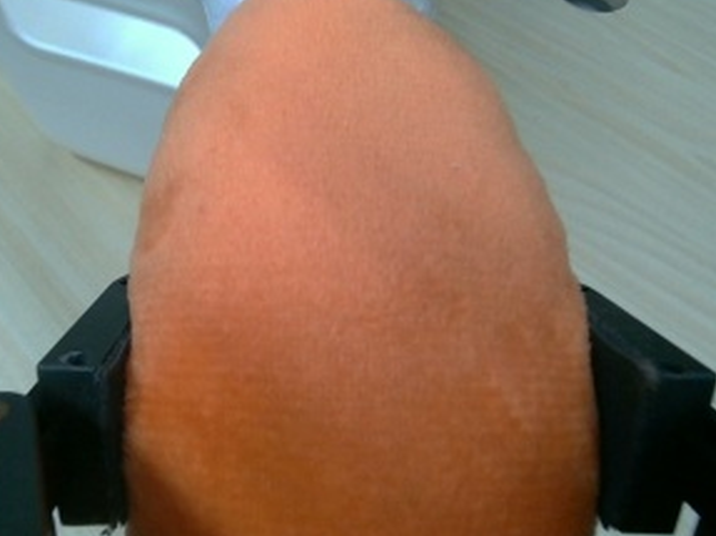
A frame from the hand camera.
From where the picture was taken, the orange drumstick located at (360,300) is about 2.6 in away.
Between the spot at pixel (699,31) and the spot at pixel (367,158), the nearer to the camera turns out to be the spot at pixel (367,158).
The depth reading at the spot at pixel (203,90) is 3.1 in.
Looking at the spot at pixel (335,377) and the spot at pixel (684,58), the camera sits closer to the spot at pixel (335,377).
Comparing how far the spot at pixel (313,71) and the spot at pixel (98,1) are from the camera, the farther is the spot at pixel (98,1).
